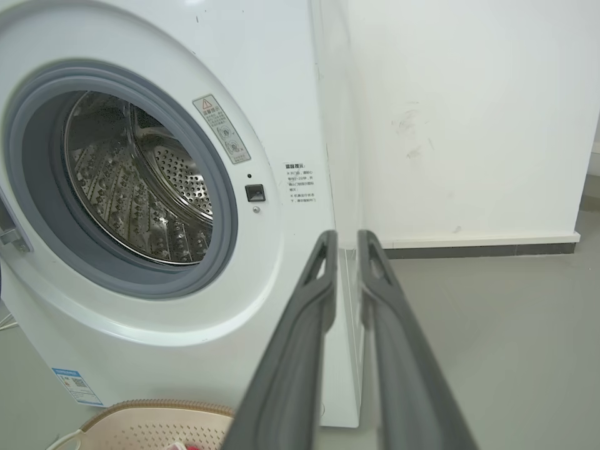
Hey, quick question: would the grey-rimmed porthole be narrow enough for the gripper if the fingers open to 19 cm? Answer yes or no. no
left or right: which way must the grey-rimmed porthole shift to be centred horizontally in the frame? right
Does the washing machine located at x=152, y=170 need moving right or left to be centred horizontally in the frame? right
